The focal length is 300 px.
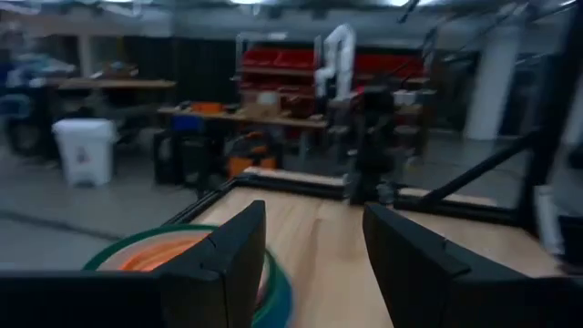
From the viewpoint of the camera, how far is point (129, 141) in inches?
171.99

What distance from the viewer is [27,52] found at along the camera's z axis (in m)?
3.604

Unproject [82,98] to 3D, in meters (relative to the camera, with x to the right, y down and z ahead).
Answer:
(-2.678, -0.865, 3.697)

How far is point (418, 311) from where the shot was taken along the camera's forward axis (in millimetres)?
71

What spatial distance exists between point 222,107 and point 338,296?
3334 millimetres

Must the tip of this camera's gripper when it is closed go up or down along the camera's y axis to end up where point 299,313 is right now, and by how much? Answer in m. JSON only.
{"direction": "down", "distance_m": 0.176}

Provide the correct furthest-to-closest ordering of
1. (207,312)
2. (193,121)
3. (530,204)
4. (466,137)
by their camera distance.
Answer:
(466,137) > (193,121) > (530,204) > (207,312)

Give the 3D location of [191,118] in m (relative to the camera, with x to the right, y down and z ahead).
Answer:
(-1.221, -0.577, 3.521)

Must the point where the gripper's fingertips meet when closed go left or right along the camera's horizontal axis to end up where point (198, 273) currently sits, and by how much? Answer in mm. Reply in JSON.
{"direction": "left", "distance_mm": 29}

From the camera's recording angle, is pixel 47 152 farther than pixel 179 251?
Yes

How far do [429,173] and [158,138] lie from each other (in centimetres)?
311.5

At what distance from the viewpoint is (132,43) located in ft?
13.964

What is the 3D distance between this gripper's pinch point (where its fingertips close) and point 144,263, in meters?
0.358

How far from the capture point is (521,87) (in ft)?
14.691

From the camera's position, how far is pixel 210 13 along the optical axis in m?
4.168

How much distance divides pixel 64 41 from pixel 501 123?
648.3 cm

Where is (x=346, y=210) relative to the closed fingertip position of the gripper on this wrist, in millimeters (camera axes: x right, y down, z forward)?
(120, 87, 621)

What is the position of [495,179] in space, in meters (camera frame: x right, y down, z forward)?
(2.412, 0.143, 3.504)

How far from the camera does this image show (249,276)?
7.8 centimetres

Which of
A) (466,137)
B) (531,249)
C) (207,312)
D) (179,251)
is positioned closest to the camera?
(207,312)

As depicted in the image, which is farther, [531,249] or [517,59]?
[517,59]

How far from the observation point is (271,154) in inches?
120.29

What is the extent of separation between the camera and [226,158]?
3.187 meters

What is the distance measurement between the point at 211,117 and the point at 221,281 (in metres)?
3.535

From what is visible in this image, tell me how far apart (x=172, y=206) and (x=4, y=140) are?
2682 mm

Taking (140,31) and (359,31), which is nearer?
(359,31)

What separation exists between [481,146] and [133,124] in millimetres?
5356
